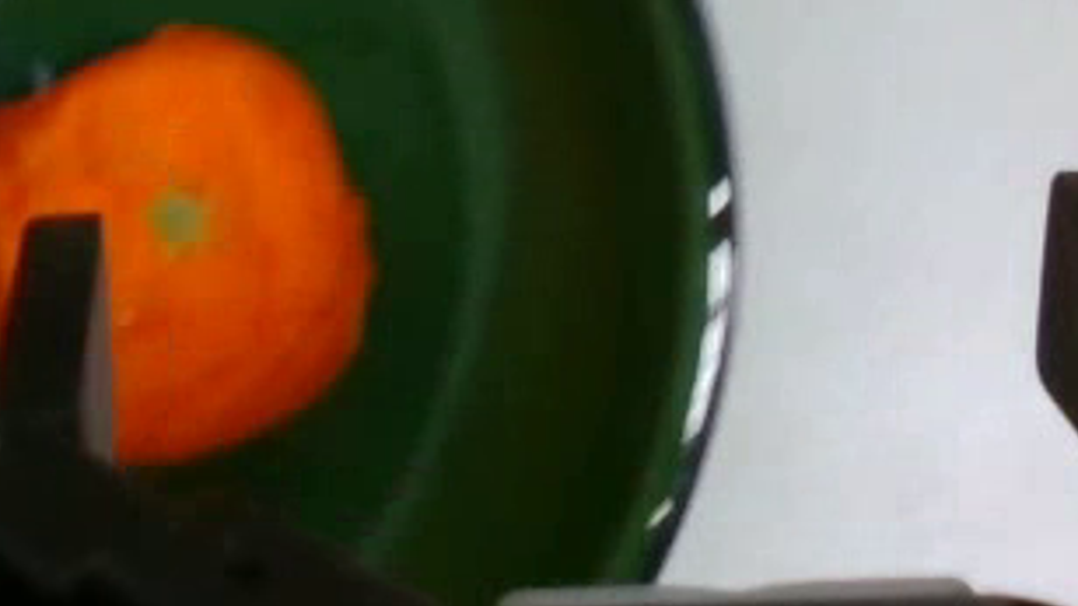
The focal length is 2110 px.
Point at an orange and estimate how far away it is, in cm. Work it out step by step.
Pixel: (197, 141)
Edges: (84, 70), (258, 434)
Size in pixels = sqrt((258 - 84)^2 + (434 - 70)^2) = 403 px
True size: about 5.3 cm
Distance from the camera = focal length * true size / size in pixels = 2110 * 5.3 / 403 = 27.7 cm
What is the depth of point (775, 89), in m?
0.33
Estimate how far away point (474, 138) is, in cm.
31.5
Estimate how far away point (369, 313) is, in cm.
31.2
